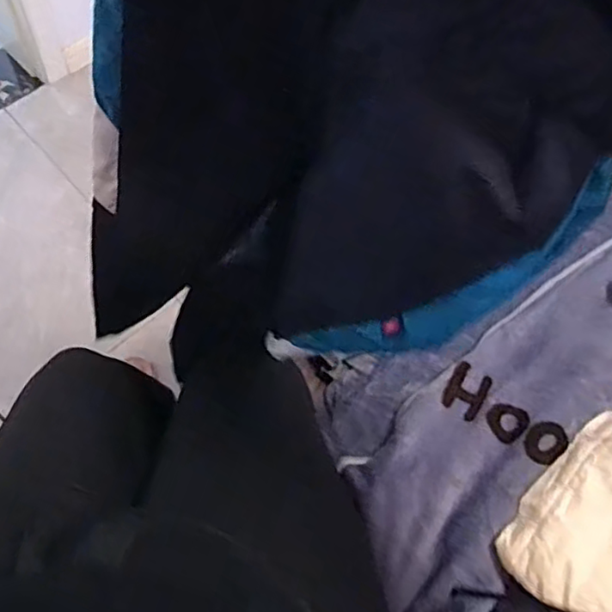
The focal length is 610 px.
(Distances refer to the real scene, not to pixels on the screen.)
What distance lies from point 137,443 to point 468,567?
331 millimetres

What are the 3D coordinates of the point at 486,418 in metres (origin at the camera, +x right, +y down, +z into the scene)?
(0.178, 0.105, 0.697)

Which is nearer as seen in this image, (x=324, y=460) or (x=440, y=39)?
(x=440, y=39)

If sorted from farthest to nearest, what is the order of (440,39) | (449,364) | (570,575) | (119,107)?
(449,364)
(570,575)
(119,107)
(440,39)

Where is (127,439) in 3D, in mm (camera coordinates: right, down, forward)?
(-193, 137, 665)

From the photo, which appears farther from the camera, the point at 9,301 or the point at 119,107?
the point at 9,301

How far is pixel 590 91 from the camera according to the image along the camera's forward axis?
0.803 feet

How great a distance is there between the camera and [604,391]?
0.68 m

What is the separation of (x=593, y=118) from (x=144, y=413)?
0.57m

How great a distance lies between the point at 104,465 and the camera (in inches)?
24.78

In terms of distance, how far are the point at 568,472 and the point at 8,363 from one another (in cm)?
100.5

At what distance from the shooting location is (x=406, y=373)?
76.4 cm

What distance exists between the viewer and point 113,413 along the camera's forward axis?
68.5cm

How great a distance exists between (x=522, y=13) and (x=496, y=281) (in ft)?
0.39

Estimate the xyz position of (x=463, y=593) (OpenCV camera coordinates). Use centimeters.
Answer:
(12.8, 23.9, 61.7)

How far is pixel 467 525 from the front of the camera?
0.64 m

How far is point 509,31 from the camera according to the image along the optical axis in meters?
0.25

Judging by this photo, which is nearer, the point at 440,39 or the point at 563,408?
the point at 440,39

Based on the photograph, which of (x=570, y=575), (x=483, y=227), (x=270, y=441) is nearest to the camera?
(x=483, y=227)

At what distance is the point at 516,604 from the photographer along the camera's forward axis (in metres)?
0.60

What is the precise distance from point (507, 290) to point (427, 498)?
1.294ft

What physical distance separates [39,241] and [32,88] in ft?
1.67

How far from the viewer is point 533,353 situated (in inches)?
28.42
